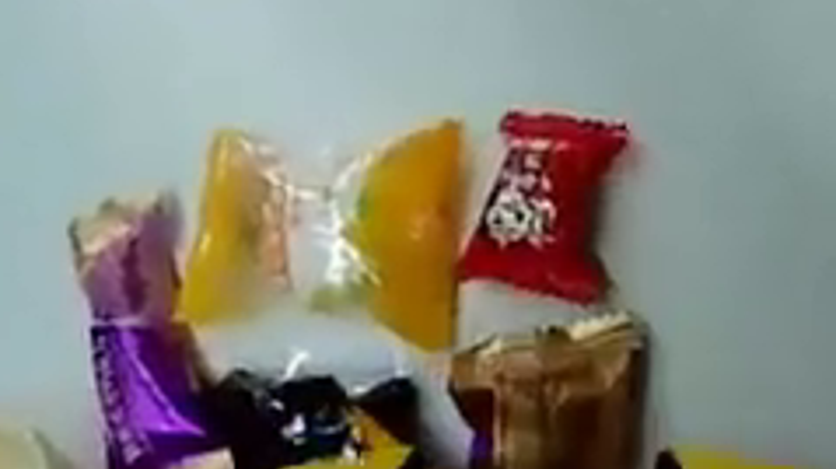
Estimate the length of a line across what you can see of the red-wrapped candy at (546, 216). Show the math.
Physical size ≈ 4.0 cm
Opposite edges: (531, 292), (567, 117)
Apparent size = √((567 − 531)² + (292 − 117)²) = 179 px
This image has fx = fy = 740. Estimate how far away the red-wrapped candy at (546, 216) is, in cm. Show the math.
Depth = focal length × physical size / apparent size = 740 × 4.0 / 179 = 16.5 cm
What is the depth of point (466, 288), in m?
0.16
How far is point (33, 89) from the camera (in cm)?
22.5
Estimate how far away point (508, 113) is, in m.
0.17
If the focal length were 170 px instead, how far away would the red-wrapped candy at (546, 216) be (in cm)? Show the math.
Depth = focal length × physical size / apparent size = 170 × 4.0 / 179 = 3.8 cm
